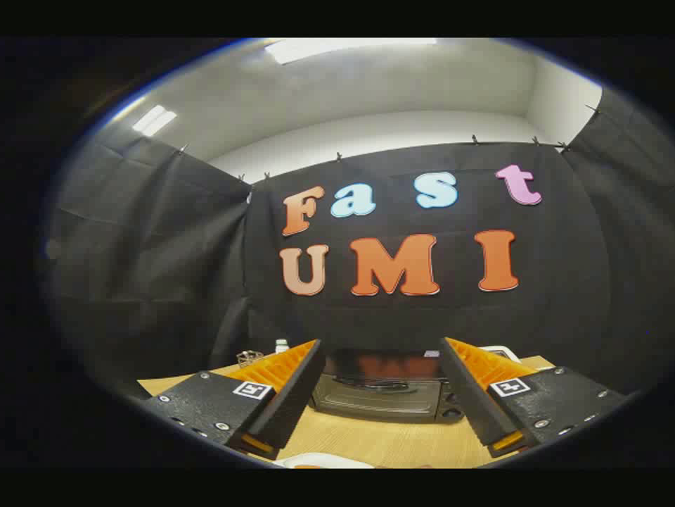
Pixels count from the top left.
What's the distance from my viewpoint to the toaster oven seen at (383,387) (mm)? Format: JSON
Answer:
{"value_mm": 342}
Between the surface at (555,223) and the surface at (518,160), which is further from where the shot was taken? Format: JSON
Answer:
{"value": "surface at (518,160)"}
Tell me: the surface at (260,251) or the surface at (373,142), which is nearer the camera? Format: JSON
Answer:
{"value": "surface at (260,251)"}
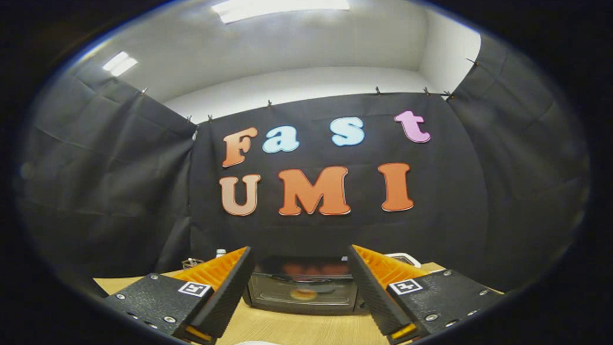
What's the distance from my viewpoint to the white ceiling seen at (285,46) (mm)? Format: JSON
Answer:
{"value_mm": 1680}
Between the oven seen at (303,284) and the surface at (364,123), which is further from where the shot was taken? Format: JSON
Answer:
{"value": "surface at (364,123)"}
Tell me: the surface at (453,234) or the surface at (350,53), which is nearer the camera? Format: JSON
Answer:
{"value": "surface at (453,234)"}
